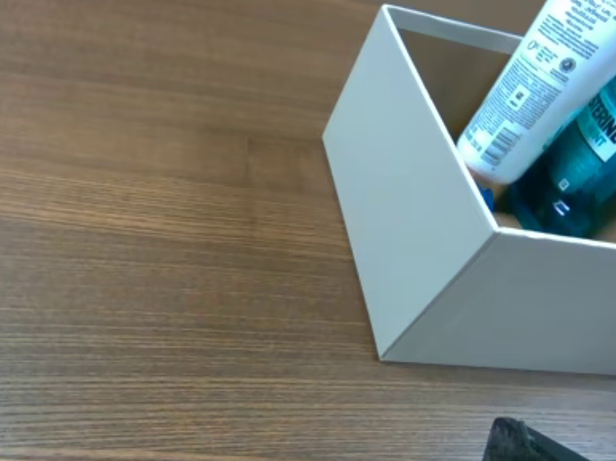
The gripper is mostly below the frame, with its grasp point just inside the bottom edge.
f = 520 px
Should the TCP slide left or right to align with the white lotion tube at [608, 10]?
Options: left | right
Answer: right
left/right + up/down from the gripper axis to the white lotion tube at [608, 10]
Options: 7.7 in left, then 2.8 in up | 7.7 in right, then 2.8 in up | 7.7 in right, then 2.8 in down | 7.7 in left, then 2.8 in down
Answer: 7.7 in right, then 2.8 in up
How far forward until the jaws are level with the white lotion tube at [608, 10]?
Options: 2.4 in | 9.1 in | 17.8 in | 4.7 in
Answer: 9.1 in
